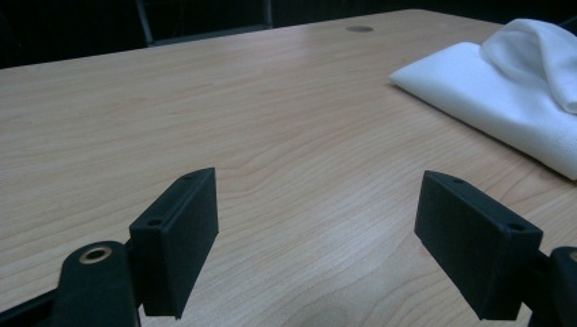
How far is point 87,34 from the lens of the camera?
4.787 ft

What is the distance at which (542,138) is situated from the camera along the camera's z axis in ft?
0.656

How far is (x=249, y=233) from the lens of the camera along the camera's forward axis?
6.42 inches

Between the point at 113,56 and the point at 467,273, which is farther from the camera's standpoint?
the point at 113,56

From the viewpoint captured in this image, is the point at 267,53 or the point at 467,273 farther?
the point at 267,53

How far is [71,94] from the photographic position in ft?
1.042

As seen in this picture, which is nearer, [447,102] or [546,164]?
[546,164]

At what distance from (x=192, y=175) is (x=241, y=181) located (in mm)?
105

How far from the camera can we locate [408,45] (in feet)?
1.468

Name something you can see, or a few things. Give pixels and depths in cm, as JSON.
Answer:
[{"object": "cloth", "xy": [490, 102], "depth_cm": 23.5}]

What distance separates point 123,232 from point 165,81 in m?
0.232

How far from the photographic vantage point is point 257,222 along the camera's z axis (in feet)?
0.557

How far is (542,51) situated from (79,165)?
372mm

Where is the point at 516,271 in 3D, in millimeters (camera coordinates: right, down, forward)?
(51, 24, 66)

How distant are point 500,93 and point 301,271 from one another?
228 millimetres

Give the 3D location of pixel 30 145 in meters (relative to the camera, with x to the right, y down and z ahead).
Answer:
(-0.210, -0.015, 0.238)

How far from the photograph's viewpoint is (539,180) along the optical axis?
0.640 ft

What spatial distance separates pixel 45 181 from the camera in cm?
20.1
